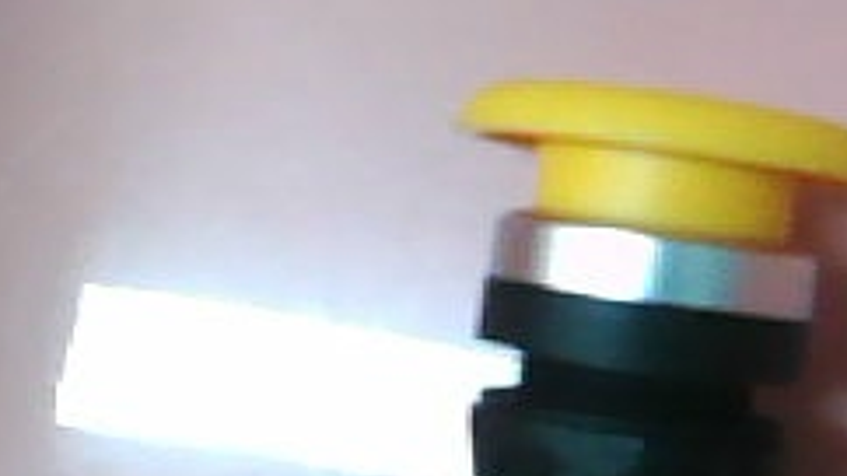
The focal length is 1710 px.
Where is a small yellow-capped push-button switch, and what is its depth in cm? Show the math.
Pixel: (677, 162)
Edges: (660, 231), (682, 92)
Span in the image = √((682 − 660)² + (231 − 92)²) = 141 px
Actual span ≈ 1.1 cm
Depth = focal length × actual span ÷ span in the image = 1710 × 1.1 ÷ 141 = 13.3 cm
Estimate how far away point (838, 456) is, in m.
0.17
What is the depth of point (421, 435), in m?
0.17
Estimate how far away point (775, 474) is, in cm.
14.1
